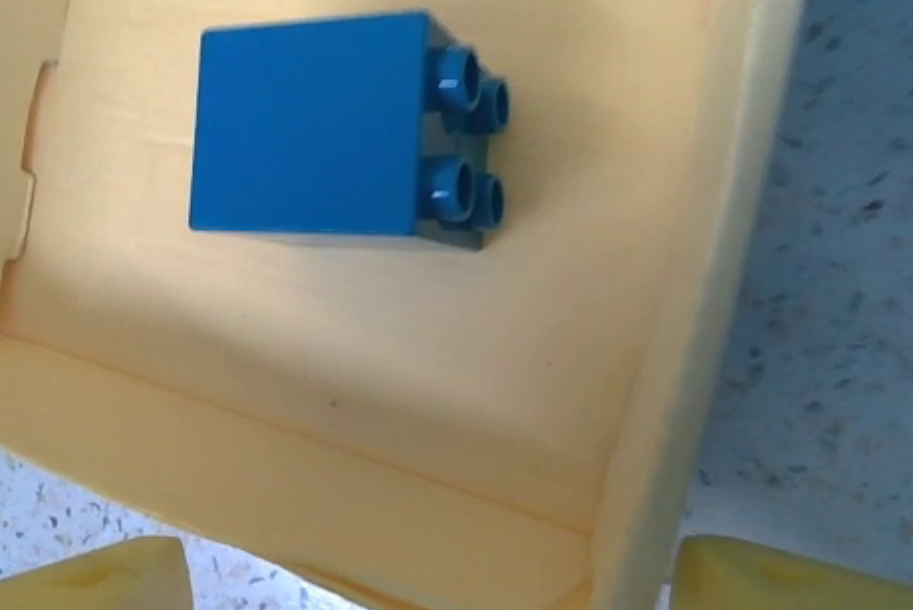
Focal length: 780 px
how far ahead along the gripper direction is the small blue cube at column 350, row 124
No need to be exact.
about 4 cm

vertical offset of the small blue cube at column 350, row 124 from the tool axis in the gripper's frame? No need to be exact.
up by 4 cm

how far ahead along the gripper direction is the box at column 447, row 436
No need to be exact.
about 4 cm

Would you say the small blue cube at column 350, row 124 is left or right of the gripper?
left

